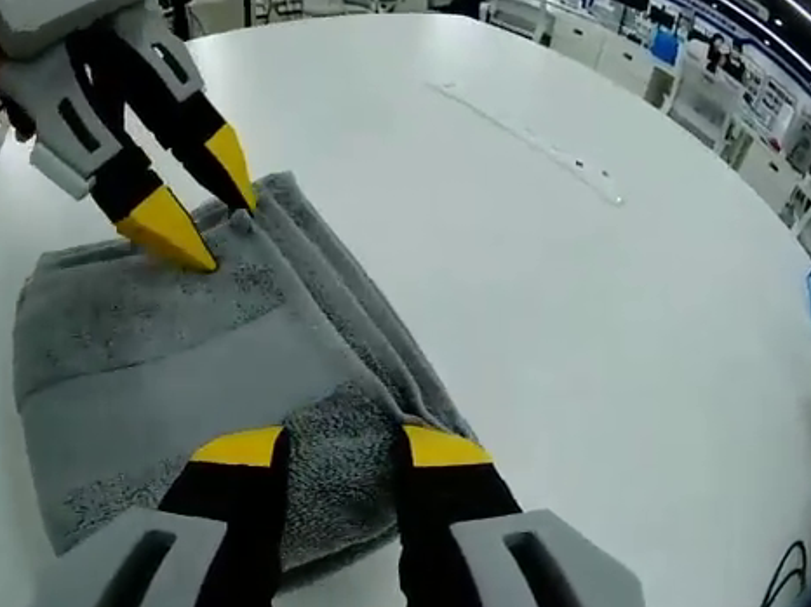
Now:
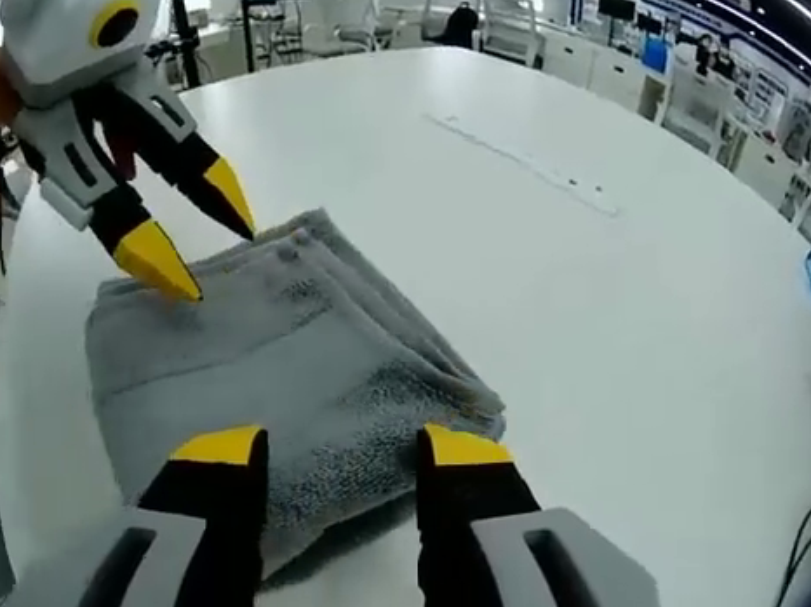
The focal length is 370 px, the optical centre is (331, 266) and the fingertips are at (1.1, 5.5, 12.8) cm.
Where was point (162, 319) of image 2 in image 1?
[103, 300]
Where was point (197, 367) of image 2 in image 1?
[133, 363]
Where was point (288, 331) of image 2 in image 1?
[233, 324]
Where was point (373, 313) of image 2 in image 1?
[331, 310]
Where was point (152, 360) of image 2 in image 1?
[84, 351]
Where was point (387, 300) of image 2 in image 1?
[351, 289]
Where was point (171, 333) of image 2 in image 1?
[109, 318]
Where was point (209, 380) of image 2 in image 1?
[148, 378]
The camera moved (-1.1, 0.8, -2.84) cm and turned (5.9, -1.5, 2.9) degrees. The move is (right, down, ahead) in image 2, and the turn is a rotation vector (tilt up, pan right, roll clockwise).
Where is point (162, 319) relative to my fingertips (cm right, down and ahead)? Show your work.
Same point in image 1: (103, 300)
Lens distortion: too large to triangulate
Depth by eye ≈ 20.9 cm
Right of the camera ≈ -10.4 cm
Down from the camera ≈ 3.3 cm
Offset = (right, down, depth) - fingertips = (-10.4, 3.3, 20.9) - (1.1, 5.5, 12.8) = (-11.5, -2.2, 8.1) cm
Between the fingers? no
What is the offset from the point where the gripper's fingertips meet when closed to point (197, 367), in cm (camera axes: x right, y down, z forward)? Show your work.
Same point in image 1: (133, 363)
Lens distortion: too large to triangulate
Depth by eye ≈ 18.2 cm
Right of the camera ≈ -7.1 cm
Down from the camera ≈ 5.4 cm
Offset = (right, down, depth) - fingertips = (-7.1, 5.4, 18.2) - (1.1, 5.5, 12.8) = (-8.2, -0.1, 5.4) cm
Between the fingers? no
